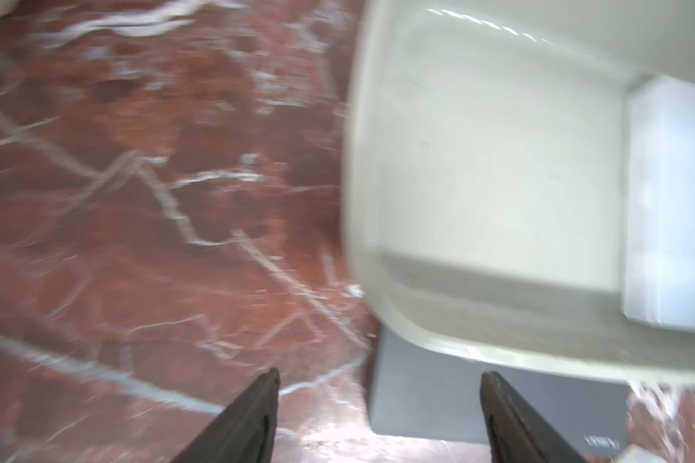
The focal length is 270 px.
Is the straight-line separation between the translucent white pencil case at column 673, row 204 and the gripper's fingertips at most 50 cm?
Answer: yes
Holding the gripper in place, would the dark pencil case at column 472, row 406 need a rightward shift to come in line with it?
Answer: no
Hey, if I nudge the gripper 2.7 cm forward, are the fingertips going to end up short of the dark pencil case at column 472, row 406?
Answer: yes
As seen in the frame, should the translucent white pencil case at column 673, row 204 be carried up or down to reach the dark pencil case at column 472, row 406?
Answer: down
